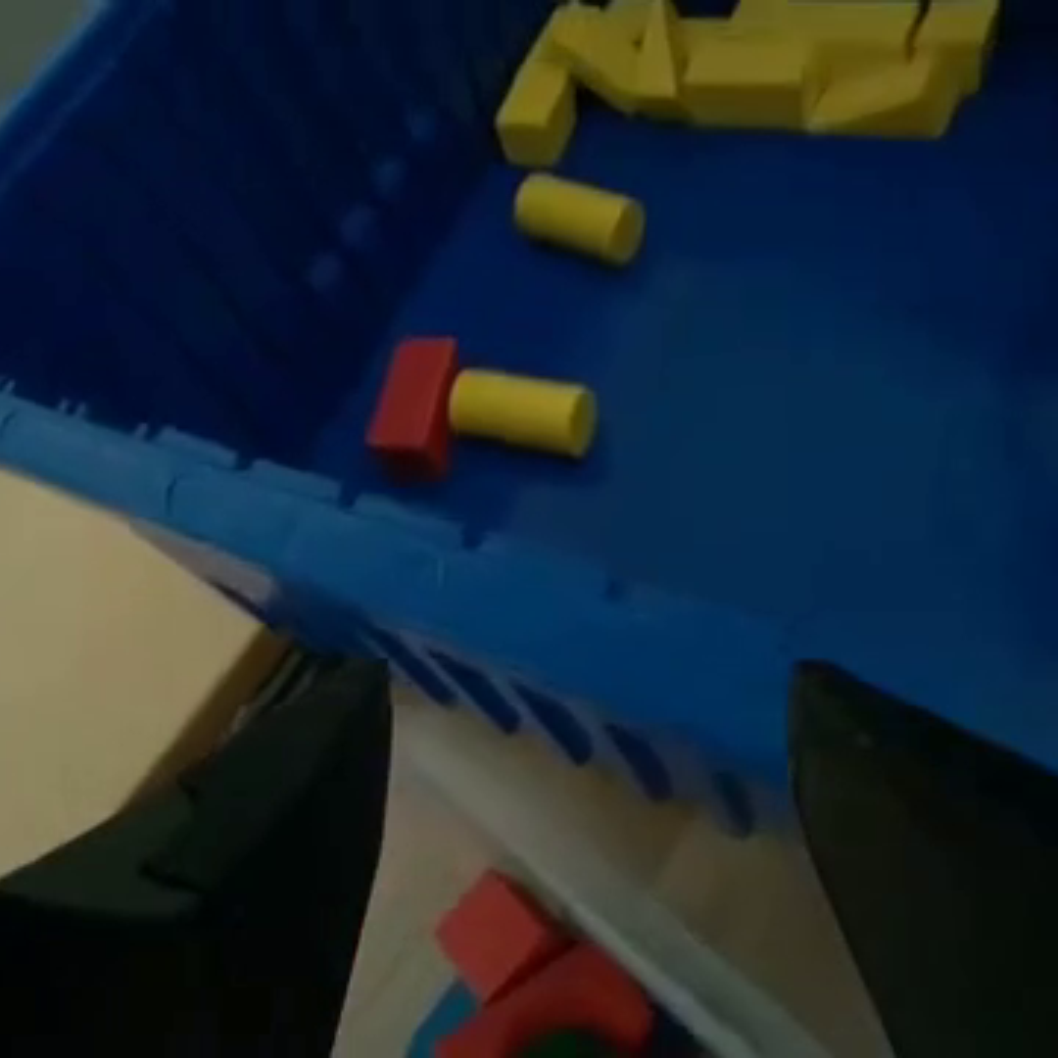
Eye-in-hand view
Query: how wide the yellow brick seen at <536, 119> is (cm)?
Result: From the image, the width of the yellow brick seen at <536, 119> is estimated at 3.7cm.
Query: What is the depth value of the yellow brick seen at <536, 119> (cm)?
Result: Seen from the camera, the yellow brick seen at <536, 119> lies at a depth of 49.2cm.
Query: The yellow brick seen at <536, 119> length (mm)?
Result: The estimate for the length of the yellow brick seen at <536, 119> is 54mm.
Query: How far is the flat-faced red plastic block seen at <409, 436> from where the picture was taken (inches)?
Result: The flat-faced red plastic block seen at <409, 436> appears at a camera distance of 16.9in.
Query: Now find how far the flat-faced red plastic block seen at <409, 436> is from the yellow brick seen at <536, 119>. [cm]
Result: The vector from the yellow brick seen at <536, 119> to the flat-faced red plastic block seen at <409, 436> has a length of 19.1cm.
